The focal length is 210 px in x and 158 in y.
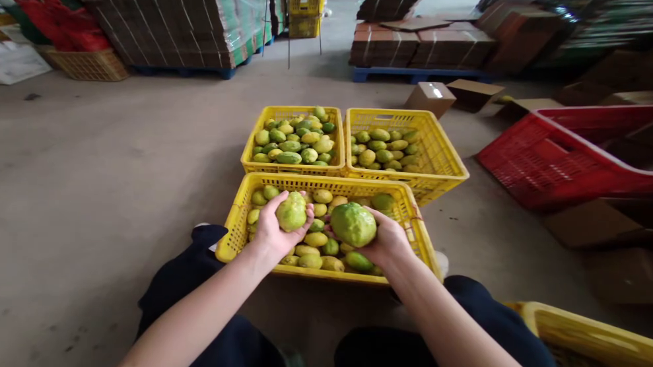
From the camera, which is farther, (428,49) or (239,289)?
(428,49)

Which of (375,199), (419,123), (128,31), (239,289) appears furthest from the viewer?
(128,31)

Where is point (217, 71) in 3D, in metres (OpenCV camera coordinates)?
(-0.904, -1.256, 1.558)

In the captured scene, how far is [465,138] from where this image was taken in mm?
1598

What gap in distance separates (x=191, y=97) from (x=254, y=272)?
1.864 m

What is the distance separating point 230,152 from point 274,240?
0.969 metres

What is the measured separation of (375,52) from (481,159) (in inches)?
46.04

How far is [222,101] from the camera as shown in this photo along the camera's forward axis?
1.409 m

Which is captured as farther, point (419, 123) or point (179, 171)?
point (419, 123)

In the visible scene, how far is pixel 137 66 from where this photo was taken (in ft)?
4.729

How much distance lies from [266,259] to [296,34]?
11.202 feet

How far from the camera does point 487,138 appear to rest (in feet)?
5.333

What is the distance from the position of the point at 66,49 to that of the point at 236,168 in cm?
213.7

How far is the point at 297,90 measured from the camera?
159.0cm

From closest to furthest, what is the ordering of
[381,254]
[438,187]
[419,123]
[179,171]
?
[381,254] < [438,187] < [179,171] < [419,123]

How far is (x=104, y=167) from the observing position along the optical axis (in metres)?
0.857

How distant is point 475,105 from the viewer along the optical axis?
1641mm

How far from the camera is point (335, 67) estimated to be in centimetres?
191.0

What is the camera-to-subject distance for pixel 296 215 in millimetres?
305

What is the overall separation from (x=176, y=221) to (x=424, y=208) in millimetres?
1029

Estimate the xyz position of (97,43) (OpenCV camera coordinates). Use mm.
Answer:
(-1789, -1487, 1221)

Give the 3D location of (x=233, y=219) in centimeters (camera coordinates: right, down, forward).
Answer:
(-25.3, 13.3, 53.0)

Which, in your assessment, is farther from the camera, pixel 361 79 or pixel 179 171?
pixel 361 79
